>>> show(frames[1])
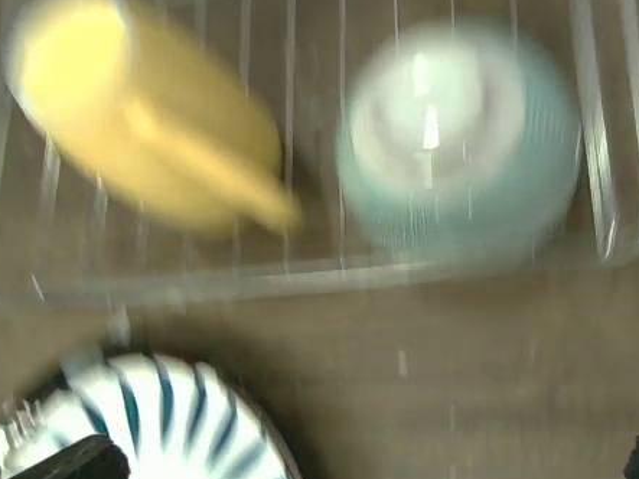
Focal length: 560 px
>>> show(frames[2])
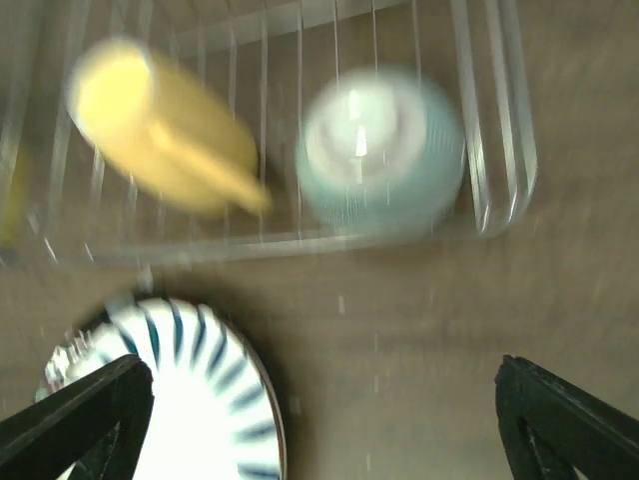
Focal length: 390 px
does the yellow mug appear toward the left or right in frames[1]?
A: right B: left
B
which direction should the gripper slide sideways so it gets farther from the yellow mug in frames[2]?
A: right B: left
A
